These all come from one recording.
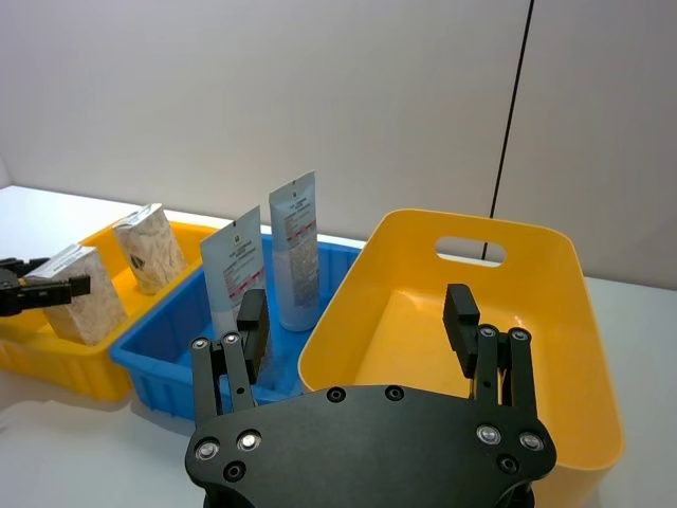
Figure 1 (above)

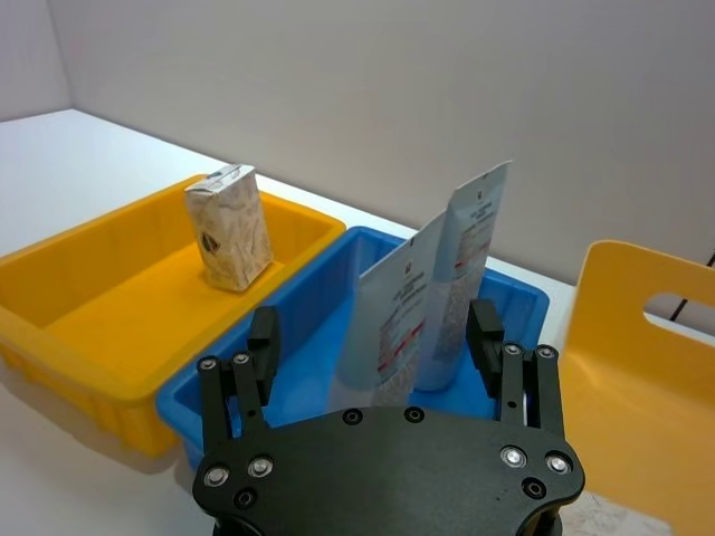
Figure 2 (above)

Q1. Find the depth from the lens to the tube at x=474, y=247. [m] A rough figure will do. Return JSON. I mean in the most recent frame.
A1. {"value_m": 0.24}

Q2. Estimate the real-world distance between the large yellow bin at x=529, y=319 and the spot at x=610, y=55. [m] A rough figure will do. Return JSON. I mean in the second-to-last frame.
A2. {"value_m": 0.30}

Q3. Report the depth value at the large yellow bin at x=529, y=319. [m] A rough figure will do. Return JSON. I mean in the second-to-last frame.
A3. {"value_m": 0.43}

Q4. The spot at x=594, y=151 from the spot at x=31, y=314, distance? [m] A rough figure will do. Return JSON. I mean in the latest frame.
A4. {"value_m": 0.50}

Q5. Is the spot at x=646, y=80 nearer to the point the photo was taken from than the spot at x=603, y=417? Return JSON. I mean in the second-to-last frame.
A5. {"value": false}

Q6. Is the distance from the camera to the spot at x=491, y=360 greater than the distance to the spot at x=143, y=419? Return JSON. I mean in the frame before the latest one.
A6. {"value": false}

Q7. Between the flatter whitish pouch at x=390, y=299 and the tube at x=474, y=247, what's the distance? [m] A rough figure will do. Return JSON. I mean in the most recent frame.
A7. {"value_m": 0.09}

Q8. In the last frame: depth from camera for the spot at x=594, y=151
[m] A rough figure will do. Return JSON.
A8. {"value_m": 0.41}

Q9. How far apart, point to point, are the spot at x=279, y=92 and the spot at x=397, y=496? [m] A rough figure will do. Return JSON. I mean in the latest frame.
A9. {"value_m": 0.53}

